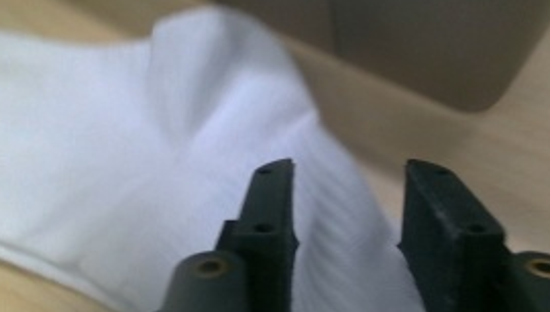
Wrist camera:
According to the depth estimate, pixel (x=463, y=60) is 12 centimetres from the camera.
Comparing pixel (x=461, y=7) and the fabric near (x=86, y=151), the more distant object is the fabric near (x=86, y=151).
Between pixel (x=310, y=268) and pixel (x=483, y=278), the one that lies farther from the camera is pixel (x=310, y=268).
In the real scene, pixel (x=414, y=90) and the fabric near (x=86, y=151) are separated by 11 centimetres, point to point.
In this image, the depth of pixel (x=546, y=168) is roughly 13 centimetres.
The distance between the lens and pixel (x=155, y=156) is 14 centimetres.
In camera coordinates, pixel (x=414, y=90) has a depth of 15 centimetres.
